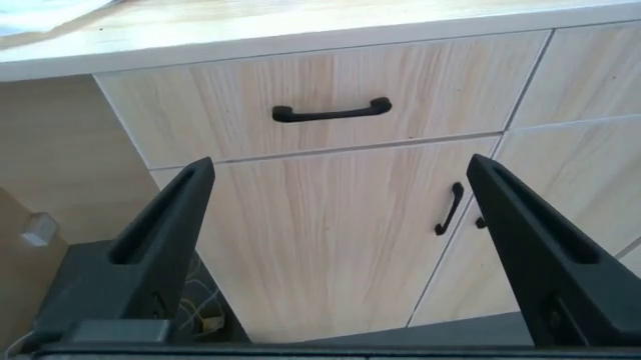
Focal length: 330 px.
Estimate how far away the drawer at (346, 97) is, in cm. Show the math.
Actual size ≈ 46.4 cm
Opposite edges: (122, 121), (525, 78)
Size in the image = √((525 - 122)² + (121 - 78)²) = 405 px
Depth = focal length × actual size / size in the image = 330 × 46.4 / 405 = 37.8 cm
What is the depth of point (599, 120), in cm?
48.3
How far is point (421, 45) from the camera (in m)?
0.333
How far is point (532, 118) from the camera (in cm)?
46.2
